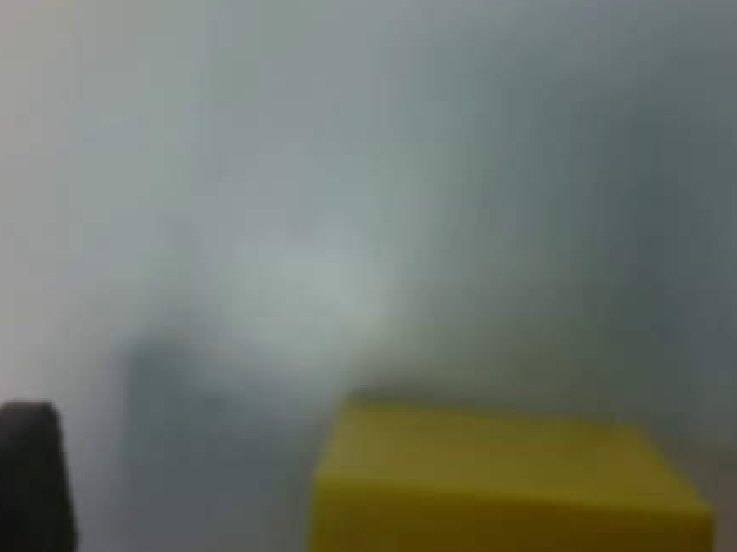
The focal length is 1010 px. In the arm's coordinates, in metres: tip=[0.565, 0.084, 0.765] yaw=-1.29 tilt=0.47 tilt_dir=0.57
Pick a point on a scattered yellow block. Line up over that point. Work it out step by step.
Scattered yellow block: pixel (509, 505)
Going straight down, the gripper lands at: (402, 449)
Error right in the picture ≈ 0.012 m
Error up in the picture ≈ -0.003 m
Picture right, in the arm's axes = (cos(yaw), sin(yaw)) = (cos(-1.29), sin(-1.29)) = (0.277, -0.961)
Picture up, in the arm's axes = (-sin(yaw), cos(yaw)) = (0.961, 0.277)
Move = error right * picture right + error up * picture up = 0.012 * (0.277, -0.961) + (-0.003) * (0.961, 0.277) = (0.000, -0.012) m
Target = tip + move = (0.565, 0.084) + (0.000, -0.012) = (0.565, 0.072) m
Distance to move = sqrt(0.000^2 + (-0.012)^2) = 0.012 m
Lined up already (within 0.02 m)? 0.012 < 0.02, so yes
